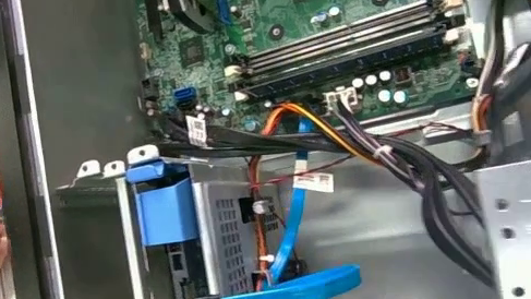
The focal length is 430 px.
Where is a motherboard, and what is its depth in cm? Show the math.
Location: (257, 18)
Endpoints: (140, 30), (466, 30)
Size in pixels = 466 − 140 = 326 px
True size ≈ 25.1 cm
Distance from the camera = focal length × true size / size in pixels = 430 × 25.1 / 326 = 33.1 cm
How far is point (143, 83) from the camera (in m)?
0.367
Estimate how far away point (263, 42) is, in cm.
33.2
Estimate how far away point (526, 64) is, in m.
0.165
